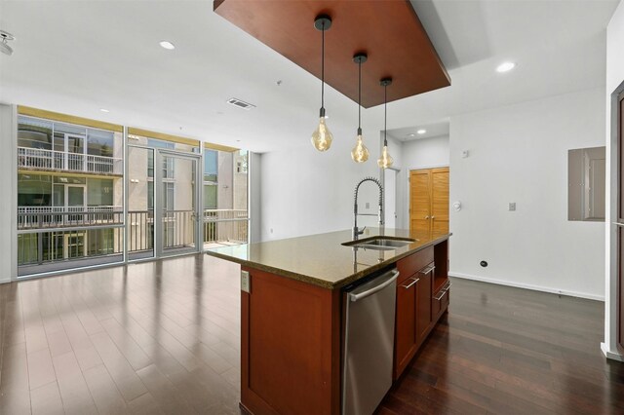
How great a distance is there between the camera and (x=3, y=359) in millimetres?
2098

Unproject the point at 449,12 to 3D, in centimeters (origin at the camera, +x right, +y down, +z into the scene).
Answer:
(105, -149, 206)

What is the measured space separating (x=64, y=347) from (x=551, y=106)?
6.19 metres

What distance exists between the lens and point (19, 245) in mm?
4344

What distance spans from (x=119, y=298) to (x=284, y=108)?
350 centimetres

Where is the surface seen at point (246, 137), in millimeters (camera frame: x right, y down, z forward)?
(-1517, -1607, 6227)

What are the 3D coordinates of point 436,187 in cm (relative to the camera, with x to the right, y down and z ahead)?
(275, -44, 596)

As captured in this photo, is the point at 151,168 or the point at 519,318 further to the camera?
the point at 151,168

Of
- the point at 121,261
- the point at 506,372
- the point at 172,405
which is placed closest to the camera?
the point at 172,405

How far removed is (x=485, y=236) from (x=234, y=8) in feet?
14.6

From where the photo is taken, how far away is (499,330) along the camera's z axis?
264 cm

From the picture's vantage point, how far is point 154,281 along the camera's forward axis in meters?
4.25

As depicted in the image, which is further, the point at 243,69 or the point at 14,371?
the point at 243,69

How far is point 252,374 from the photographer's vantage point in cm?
160

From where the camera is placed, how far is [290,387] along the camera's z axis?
4.58ft

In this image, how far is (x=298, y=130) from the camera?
5551mm

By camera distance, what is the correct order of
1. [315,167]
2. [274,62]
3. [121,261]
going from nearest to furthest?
1. [274,62]
2. [121,261]
3. [315,167]

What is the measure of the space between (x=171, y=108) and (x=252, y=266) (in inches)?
152

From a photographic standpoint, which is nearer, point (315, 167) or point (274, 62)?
point (274, 62)

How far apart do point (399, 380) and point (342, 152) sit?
5053 millimetres

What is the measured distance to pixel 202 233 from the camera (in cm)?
661

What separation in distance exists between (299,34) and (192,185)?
523 centimetres

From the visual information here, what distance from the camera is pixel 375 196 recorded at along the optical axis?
5773mm
